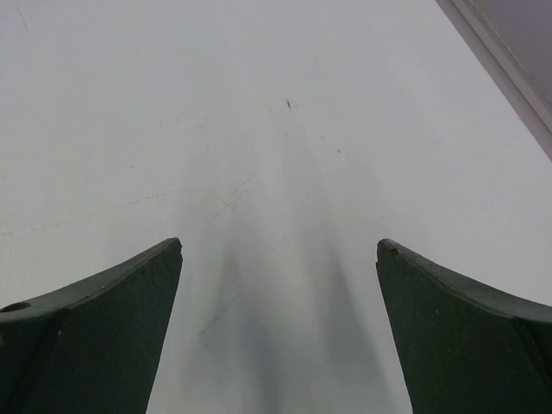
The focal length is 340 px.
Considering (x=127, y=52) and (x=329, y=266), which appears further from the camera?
(x=127, y=52)

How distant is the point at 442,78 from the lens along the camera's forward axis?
0.973 ft

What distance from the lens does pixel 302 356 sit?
192 millimetres

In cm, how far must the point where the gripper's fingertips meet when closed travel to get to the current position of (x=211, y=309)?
8.3

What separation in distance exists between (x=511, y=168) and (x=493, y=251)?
0.07 meters

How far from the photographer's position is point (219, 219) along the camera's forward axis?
9.32 inches

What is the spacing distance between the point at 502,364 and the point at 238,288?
16.4 centimetres

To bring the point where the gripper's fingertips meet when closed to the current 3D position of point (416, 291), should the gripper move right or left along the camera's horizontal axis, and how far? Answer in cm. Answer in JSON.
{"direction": "right", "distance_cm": 4.5}

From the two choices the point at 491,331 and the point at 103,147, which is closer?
the point at 491,331

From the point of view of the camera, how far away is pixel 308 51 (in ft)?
1.05

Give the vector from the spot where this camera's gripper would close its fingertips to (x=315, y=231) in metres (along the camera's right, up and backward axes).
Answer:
(0.025, 0.002, -0.080)

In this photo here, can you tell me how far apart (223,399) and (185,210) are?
0.12m

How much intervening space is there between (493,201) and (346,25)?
0.22 meters

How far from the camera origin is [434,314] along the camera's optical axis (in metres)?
0.10

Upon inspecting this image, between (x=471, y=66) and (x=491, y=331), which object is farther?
(x=471, y=66)

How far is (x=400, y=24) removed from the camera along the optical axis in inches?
13.22

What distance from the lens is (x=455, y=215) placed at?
0.23m

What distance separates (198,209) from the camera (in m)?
0.24

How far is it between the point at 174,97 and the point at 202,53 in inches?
2.44

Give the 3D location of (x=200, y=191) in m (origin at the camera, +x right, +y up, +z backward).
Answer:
(-0.059, 0.014, -0.249)

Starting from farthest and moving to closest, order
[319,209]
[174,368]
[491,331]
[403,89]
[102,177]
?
[403,89]
[102,177]
[319,209]
[174,368]
[491,331]

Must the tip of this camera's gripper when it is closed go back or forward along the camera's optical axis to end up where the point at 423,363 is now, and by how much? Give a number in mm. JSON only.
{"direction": "back", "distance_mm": 47}

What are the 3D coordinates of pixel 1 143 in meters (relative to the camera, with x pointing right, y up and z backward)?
(-0.234, 0.056, -0.280)

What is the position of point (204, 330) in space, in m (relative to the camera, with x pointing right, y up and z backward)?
(-0.045, -0.072, -0.201)

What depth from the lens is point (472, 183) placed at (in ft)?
0.80

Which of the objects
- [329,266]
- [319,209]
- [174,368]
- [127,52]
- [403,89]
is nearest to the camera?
[174,368]

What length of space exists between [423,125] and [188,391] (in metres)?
0.25
